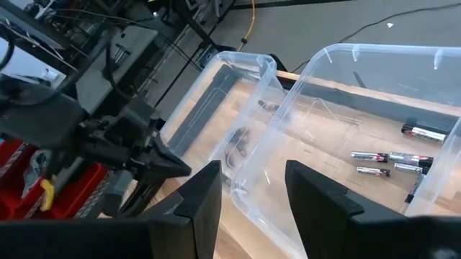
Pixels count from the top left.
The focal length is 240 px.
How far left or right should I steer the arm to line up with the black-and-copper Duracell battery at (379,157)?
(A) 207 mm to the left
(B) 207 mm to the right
B
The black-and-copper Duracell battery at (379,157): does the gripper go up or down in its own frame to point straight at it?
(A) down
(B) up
A
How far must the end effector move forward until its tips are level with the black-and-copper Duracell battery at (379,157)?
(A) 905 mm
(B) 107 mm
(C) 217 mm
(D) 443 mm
C
